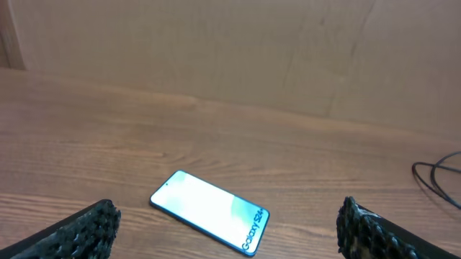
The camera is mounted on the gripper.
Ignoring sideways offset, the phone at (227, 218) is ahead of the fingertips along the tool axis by 16 centimeters.
